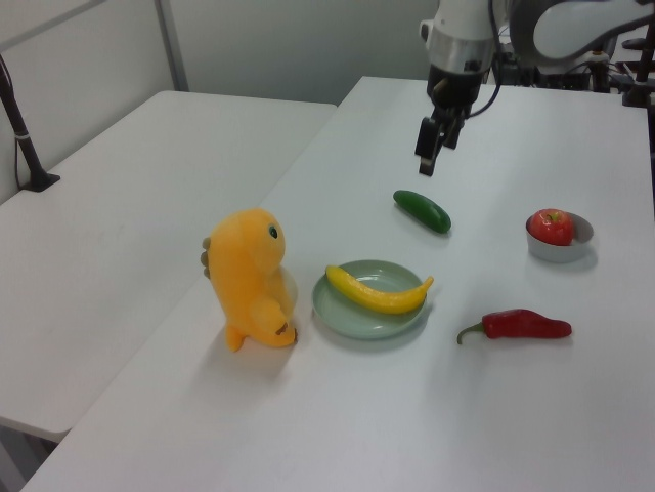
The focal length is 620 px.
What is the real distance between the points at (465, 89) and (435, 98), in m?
0.044
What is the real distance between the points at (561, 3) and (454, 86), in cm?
19.5
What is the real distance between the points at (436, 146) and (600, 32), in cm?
27.3
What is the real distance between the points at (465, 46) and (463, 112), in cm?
13.2
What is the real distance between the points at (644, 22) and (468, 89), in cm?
23.1
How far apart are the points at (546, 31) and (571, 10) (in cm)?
3.3
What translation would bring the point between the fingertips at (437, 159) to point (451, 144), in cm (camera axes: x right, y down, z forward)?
2.7, -2.8, 2.1
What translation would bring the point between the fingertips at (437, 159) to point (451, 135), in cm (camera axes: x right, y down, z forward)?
2.5, -4.0, 1.3
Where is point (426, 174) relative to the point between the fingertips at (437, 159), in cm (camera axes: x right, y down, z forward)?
-2.4, 2.9, -4.0
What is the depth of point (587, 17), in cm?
70.1
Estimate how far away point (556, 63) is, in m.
0.744
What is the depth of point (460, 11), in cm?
79.4
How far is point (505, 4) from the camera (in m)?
0.804
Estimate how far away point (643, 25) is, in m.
0.718
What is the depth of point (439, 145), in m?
0.922
